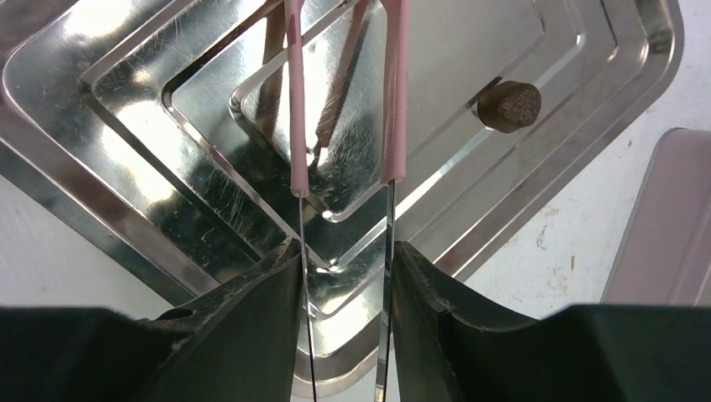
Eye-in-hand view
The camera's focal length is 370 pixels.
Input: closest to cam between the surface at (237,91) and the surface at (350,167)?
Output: The surface at (237,91).
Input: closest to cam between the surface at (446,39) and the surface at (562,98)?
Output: The surface at (446,39).
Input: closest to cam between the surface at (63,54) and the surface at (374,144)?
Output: The surface at (63,54).
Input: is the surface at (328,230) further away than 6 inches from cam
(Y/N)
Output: Y.
